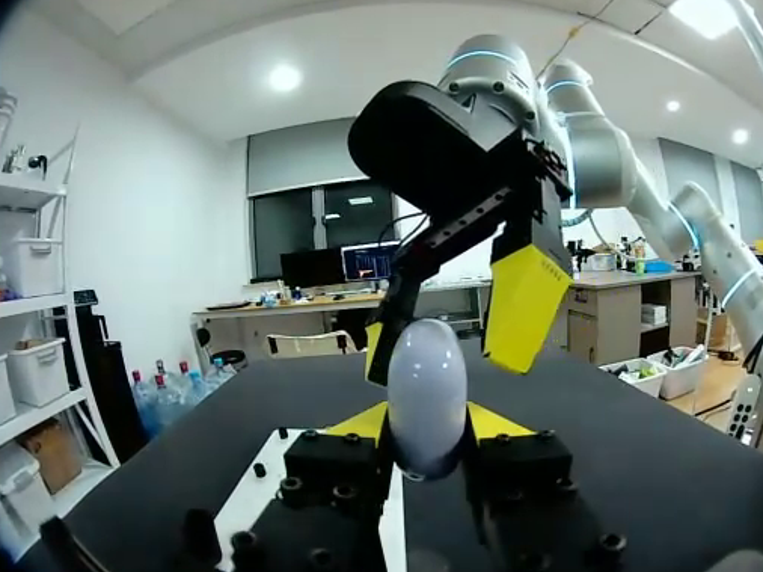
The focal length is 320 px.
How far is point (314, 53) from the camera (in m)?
1.66
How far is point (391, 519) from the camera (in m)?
0.19
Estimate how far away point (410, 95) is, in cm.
14.7
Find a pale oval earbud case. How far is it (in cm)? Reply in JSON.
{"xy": [427, 369], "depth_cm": 9.4}
